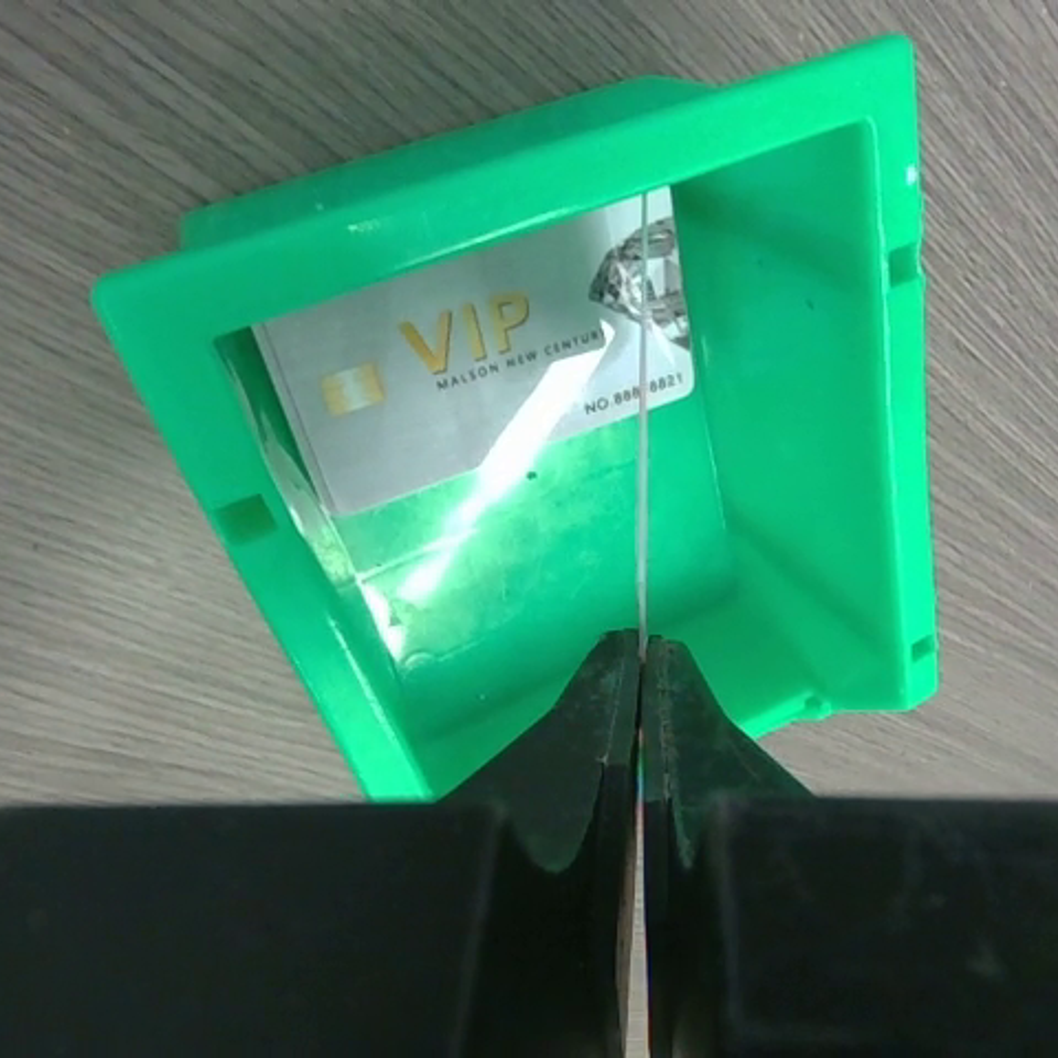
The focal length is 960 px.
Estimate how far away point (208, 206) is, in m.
0.177
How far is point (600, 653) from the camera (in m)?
0.130
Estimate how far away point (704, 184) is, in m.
0.192
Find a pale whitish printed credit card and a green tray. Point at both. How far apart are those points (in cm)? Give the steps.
Pale whitish printed credit card: pixel (468, 362), depth ≈ 19.6 cm
Green tray: pixel (792, 501), depth ≈ 22.5 cm
Gap in the image plane ≈ 7.6 cm
Depth gap = 22.5 - 19.6 = 2.9 cm
Total distance = sqrt(gap in the image plane^2 + depth gap^2) = sqrt(7.6^2 + 2.9^2) = 8.1 cm
